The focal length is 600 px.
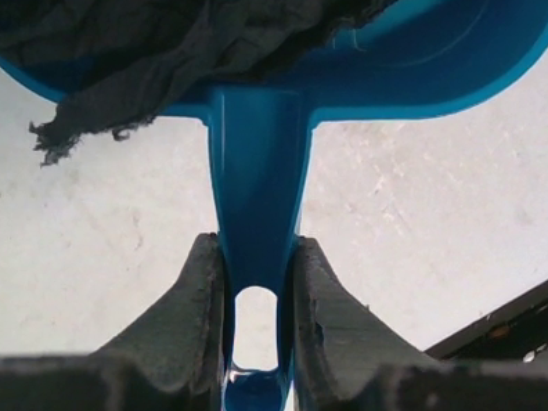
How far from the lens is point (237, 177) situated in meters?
0.12

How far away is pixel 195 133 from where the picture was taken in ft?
0.74

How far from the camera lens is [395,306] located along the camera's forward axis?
0.26 meters

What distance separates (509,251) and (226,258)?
0.554ft

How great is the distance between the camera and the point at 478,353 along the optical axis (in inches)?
10.74

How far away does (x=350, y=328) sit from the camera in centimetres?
9.0

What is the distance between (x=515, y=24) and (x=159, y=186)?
151 millimetres

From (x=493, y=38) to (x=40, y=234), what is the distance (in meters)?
0.18

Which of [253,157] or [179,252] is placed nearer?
[253,157]

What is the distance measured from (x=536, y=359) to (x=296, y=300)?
0.21 metres

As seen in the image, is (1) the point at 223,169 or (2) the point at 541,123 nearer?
(1) the point at 223,169

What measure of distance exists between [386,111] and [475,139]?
0.13 m

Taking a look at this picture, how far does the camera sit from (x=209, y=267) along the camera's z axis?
0.12 m

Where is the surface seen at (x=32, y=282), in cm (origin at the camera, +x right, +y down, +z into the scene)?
(-9.8, 3.1, 24.1)

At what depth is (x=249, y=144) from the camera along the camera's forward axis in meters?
0.12

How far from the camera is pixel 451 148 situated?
0.23m

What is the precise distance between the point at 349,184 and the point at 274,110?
0.411 ft

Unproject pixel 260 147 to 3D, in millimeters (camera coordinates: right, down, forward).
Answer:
(-3, -12, 117)

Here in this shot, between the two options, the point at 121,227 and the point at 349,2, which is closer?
the point at 349,2

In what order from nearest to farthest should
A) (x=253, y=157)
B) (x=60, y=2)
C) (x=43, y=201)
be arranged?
(x=60, y=2) < (x=253, y=157) < (x=43, y=201)

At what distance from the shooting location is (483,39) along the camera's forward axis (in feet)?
0.39

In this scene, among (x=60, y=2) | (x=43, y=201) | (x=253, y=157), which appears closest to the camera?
(x=60, y=2)

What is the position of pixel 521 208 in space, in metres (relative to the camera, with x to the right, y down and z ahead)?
(0.102, 0.001, 0.245)
